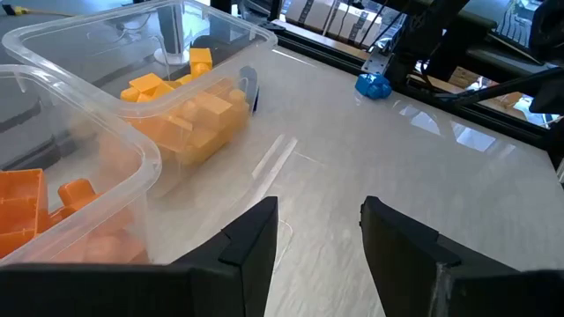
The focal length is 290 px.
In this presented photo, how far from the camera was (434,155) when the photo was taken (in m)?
0.528

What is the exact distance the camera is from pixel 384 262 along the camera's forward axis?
8.2 centimetres

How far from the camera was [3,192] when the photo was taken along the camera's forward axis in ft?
0.858

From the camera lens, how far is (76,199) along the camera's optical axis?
272 millimetres

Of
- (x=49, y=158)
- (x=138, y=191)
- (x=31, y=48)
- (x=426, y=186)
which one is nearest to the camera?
(x=138, y=191)

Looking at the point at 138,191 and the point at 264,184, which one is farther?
the point at 264,184

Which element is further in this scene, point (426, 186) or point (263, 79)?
point (263, 79)

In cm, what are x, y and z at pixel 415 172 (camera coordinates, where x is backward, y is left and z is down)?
(-48.4, -22.3, 1.9)

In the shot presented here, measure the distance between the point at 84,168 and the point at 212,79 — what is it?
0.218m

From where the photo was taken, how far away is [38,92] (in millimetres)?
259

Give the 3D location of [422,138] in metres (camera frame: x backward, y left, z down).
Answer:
(-0.559, -0.272, -0.044)

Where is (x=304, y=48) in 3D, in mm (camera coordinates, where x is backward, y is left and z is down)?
(-727, -51, -287)

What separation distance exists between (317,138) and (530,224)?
0.364m

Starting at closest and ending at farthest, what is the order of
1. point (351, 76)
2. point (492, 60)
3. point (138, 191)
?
point (138, 191)
point (351, 76)
point (492, 60)

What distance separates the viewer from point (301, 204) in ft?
1.280

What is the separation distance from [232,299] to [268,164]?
1.238ft

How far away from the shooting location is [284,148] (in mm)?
463

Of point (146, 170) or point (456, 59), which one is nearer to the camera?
point (146, 170)

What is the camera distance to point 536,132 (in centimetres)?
64.3

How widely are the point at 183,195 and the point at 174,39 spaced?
10.10 inches

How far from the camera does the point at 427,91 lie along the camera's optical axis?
677 mm

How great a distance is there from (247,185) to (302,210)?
8.3cm

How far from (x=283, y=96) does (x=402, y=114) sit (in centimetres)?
26.0
